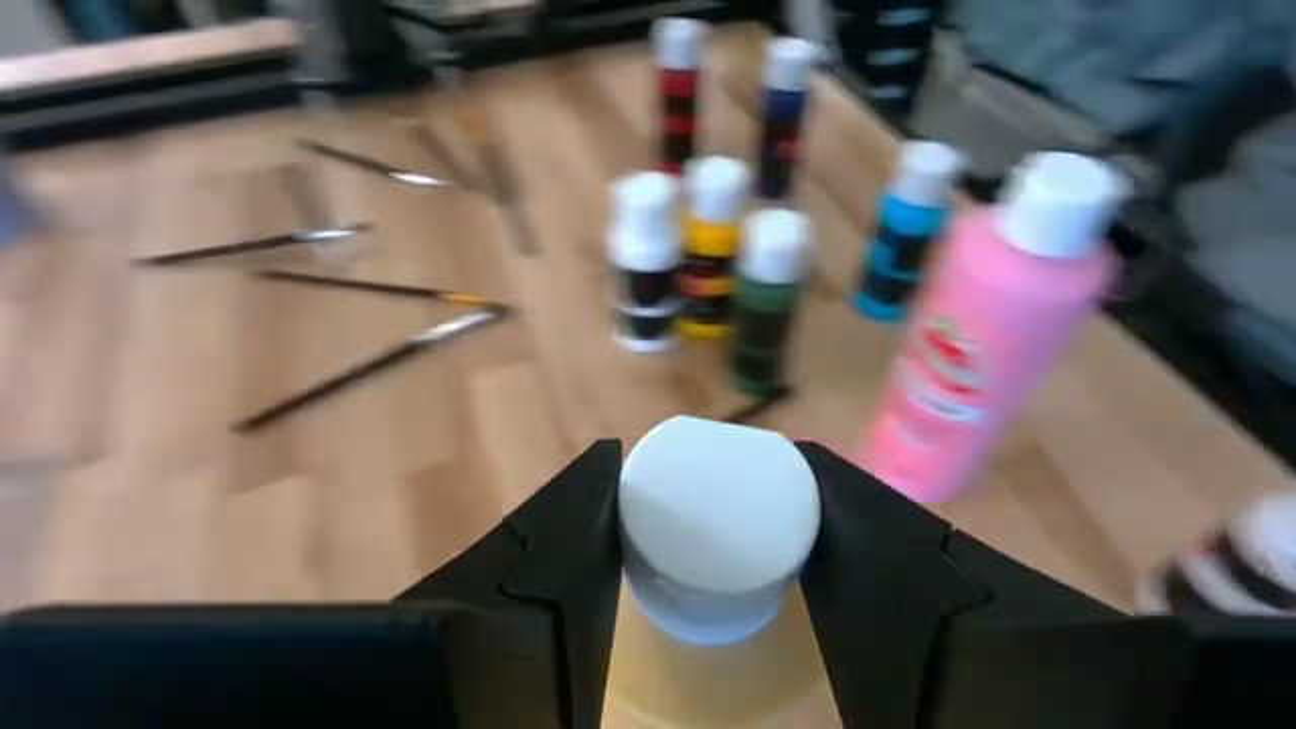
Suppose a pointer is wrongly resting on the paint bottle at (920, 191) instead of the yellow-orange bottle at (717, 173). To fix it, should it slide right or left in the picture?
left
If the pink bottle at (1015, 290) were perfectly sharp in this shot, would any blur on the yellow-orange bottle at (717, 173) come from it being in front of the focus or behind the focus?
behind the focus
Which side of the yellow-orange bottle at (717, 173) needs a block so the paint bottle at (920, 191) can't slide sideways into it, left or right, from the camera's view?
right
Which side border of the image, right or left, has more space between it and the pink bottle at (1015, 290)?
left
